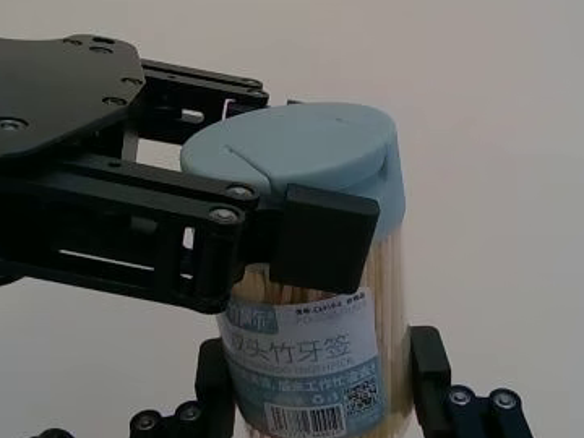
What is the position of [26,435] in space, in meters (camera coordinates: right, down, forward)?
(-0.225, 0.183, 0.565)

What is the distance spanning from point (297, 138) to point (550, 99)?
390 mm

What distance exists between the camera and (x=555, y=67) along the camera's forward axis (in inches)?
17.98

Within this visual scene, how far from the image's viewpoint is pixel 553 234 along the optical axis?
45.0cm

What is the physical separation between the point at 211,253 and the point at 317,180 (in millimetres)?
23

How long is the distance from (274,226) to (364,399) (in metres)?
0.053

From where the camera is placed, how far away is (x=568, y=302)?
442 millimetres

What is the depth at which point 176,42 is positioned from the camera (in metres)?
0.571

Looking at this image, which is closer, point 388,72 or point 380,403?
point 380,403

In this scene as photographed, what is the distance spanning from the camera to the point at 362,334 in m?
0.132

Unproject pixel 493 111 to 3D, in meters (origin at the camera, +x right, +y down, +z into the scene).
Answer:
(0.152, -0.081, 0.470)

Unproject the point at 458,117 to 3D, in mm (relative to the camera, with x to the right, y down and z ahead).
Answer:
(127, -77, 479)

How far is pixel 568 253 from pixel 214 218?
1.320 ft

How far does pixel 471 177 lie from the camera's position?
473 mm

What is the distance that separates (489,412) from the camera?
0.454 ft

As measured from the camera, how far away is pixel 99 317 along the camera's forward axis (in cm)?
56.0

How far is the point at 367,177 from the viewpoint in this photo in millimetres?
116

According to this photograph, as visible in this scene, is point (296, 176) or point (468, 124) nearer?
point (296, 176)

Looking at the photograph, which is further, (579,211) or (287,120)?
(579,211)

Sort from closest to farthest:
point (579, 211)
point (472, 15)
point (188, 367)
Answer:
point (579, 211)
point (472, 15)
point (188, 367)

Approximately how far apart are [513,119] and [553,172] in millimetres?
49

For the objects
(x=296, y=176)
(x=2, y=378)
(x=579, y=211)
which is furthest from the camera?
(x=2, y=378)

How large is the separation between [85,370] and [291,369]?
0.466 meters
